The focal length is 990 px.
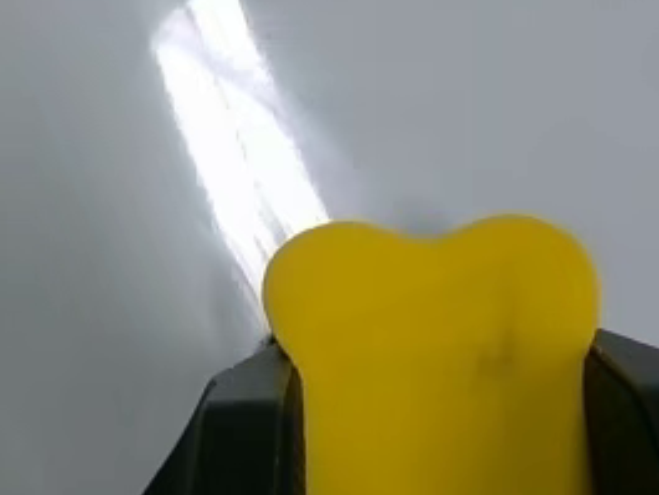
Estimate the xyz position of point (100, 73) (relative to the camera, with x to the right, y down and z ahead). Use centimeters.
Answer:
(-2.7, -2.0, 11.6)

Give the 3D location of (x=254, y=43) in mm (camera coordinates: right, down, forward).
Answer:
(-9, -25, 121)

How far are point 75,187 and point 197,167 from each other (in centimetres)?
1.4

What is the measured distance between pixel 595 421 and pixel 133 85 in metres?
0.065

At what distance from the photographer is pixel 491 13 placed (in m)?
0.127

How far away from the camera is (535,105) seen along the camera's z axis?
4.84 inches

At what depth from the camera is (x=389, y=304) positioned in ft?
0.309

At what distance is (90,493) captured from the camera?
3.88 inches

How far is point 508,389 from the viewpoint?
0.090 meters

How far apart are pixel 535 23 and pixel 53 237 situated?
0.217 feet

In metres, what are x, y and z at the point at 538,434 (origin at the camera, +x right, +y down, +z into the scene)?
(0.019, 0.017, 0.088)

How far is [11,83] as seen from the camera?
0.373 feet

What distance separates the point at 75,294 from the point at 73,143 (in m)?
0.018

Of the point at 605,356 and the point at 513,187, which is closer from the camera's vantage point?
the point at 605,356

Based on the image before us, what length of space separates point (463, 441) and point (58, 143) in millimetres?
57

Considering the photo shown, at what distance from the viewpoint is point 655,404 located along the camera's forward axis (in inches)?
3.06

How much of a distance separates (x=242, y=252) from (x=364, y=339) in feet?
0.079

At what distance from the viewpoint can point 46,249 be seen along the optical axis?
0.107m

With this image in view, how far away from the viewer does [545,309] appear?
94 mm
